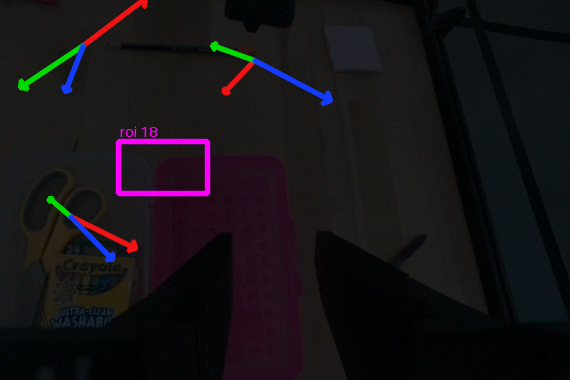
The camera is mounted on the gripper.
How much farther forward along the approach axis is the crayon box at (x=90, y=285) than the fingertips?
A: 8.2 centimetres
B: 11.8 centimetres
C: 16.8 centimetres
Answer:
C: 16.8 centimetres
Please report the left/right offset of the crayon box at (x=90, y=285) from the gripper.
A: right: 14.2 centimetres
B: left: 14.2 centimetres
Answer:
B: left: 14.2 centimetres
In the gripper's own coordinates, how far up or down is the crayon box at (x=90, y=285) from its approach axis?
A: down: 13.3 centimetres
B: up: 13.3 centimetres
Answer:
A: down: 13.3 centimetres
